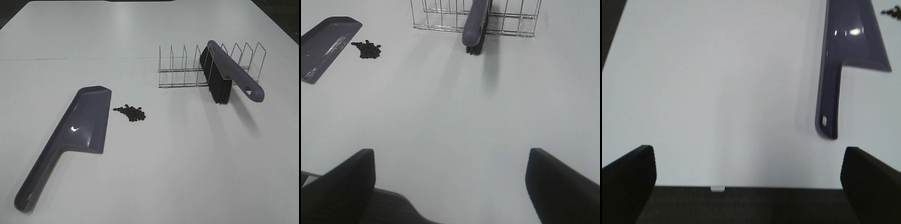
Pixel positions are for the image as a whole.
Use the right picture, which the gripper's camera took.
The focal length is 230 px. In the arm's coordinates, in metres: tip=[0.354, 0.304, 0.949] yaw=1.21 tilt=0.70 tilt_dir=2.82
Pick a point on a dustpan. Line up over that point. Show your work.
Dustpan: pixel (852, 38)
Spot straight below the gripper: (750, 175)
Error right in the image ≈ 0.175 m
Error up in the image ≈ 0.233 m
Image right, in the arm's axes = (cos(yaw), sin(yaw)) = (cos(1.21), sin(1.21)) = (0.353, 0.936)
Image up, in the arm's axes = (-sin(yaw), cos(yaw)) = (-0.936, 0.353)
Move = error right · image right + error up · image up = 0.175 · (0.353, 0.936) + 0.233 · (-0.936, 0.353) = (-0.156, 0.246) m
Target = tip + move = (0.354, 0.304) + (-0.156, 0.246) = (0.198, 0.550) m
Distance to move = √((-0.156)² + 0.246²) = 0.291 m
Lined up already (within 0.02 m)? 0.291 ≥ 0.02, so no
